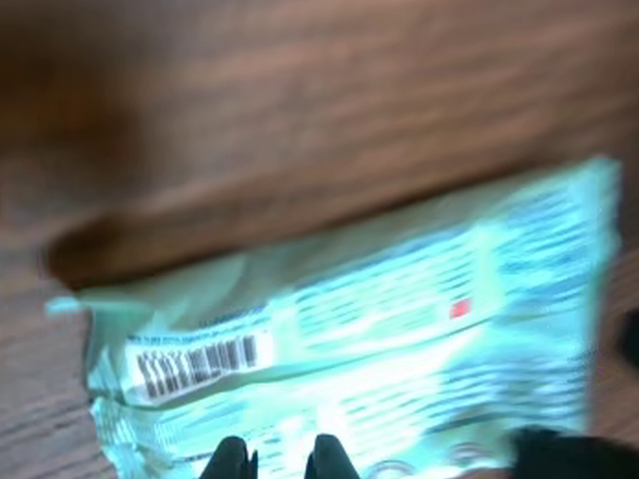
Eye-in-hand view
Let me know the depth of the spot at (341, 23). Measure in mm. No need to be exact. Tell me briefly.

Around 121 millimeters.

Say whether the spot at (553, 391) sits closer to the lens than the spot at (269, 288) does. Write 1 for yes and 0 for no.

0

I need to know: is the spot at (271, 233) nearer the camera than the spot at (129, 43) is? Write 1 for yes and 0 for no.

0

